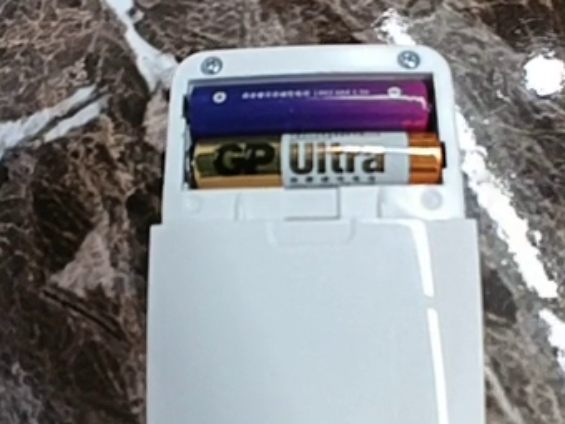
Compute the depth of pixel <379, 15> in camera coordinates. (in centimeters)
11.7 centimeters or so.

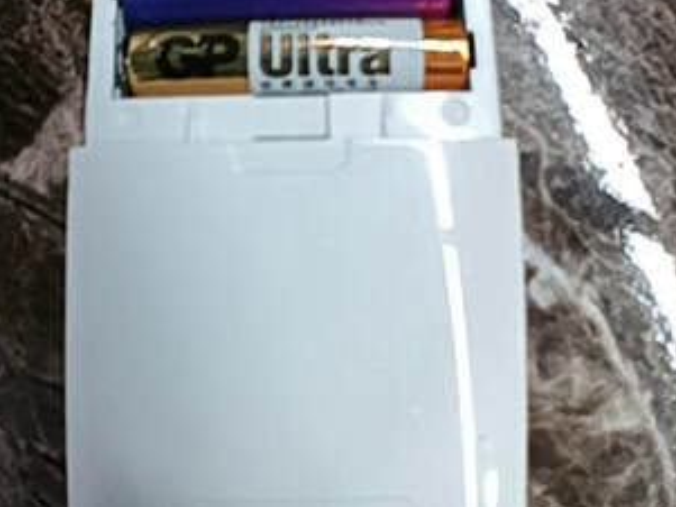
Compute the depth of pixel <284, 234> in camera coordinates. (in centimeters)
8.7 centimeters or so.

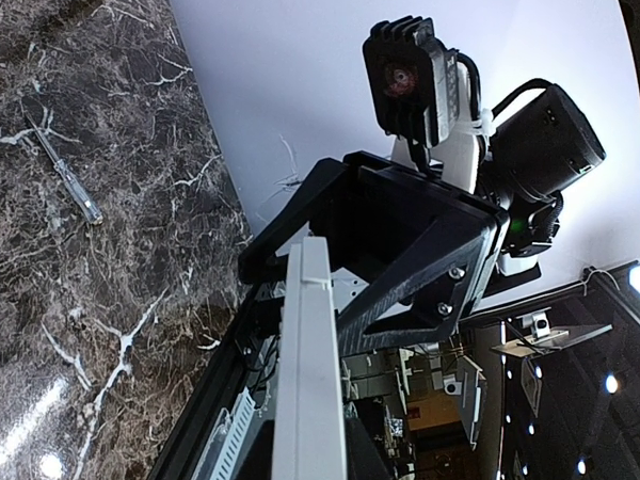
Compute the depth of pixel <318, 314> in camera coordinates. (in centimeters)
10.5 centimeters or so.

